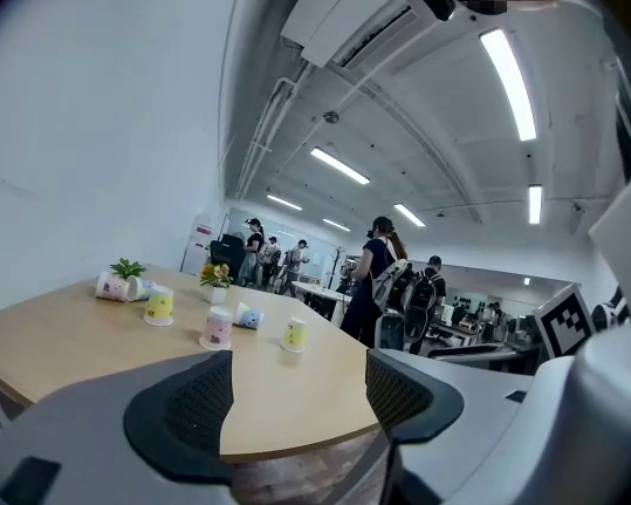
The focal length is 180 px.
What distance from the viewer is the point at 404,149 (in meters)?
3.065

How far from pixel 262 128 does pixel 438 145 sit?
9.321 ft

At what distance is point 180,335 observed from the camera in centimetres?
31.5

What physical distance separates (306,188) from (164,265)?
4.844 m

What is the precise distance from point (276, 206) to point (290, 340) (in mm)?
5128

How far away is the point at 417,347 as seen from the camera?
208.1 centimetres

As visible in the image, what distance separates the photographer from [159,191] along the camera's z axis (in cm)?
80.7

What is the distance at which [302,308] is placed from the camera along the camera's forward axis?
3.267ft

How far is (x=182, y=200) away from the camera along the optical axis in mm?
1293

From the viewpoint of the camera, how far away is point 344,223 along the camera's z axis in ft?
19.014

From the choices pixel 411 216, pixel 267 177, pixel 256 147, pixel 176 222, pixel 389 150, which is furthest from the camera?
pixel 267 177

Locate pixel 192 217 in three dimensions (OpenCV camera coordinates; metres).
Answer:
(-1.510, -0.457, 1.885)

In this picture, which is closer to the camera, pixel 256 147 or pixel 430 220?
pixel 256 147

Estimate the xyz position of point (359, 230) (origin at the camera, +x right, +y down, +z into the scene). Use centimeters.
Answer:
(153.1, -77.0, 603.0)

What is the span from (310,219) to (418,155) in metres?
3.342

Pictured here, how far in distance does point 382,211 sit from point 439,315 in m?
3.867

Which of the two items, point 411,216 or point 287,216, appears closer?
point 411,216

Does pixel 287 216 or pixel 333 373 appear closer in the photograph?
pixel 333 373

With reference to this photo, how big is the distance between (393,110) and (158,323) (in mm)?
3234

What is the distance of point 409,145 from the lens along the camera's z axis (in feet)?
9.636

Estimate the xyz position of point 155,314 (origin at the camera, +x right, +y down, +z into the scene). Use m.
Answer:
(-0.374, 0.142, 0.305)

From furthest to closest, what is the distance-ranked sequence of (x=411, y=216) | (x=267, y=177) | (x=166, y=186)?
(x=267, y=177) > (x=411, y=216) > (x=166, y=186)

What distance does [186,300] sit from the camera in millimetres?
527
